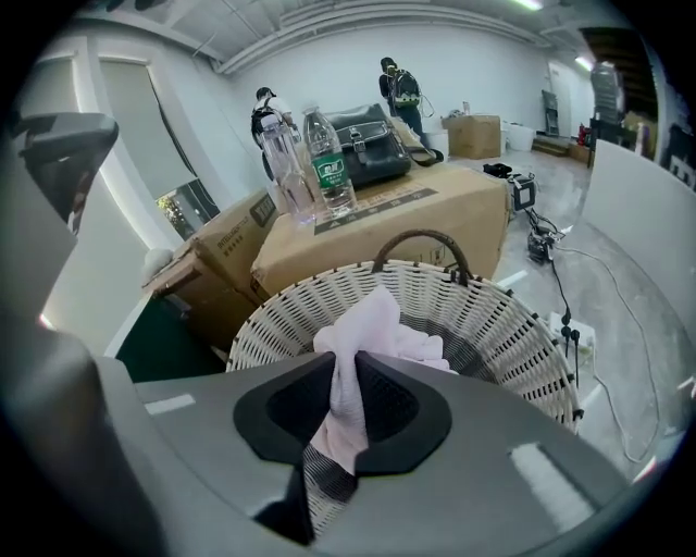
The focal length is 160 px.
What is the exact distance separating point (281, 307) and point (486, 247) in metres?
0.44

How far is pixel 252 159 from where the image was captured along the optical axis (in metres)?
1.70

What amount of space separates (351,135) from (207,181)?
1.64m

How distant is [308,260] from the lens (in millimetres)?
270

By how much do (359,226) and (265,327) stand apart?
0.791ft

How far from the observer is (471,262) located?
30.9 cm

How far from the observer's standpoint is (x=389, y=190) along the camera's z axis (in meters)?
0.35

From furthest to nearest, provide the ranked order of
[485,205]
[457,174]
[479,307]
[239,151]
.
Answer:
[239,151] → [457,174] → [485,205] → [479,307]

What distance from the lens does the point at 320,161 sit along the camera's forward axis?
0.826 ft

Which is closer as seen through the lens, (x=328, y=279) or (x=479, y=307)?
(x=479, y=307)

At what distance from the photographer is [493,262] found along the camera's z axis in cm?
32.1

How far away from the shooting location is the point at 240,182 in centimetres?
144.6

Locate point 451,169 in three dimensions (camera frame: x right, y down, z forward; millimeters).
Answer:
(260, -260, 331)

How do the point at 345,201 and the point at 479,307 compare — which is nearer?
the point at 479,307

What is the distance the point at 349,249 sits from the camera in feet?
0.87

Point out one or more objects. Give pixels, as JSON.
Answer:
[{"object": "white wicker basket", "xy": [500, 327]}]

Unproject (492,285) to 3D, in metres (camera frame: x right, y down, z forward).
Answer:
(0.169, 0.016, 0.156)

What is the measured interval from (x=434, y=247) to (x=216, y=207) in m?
1.90
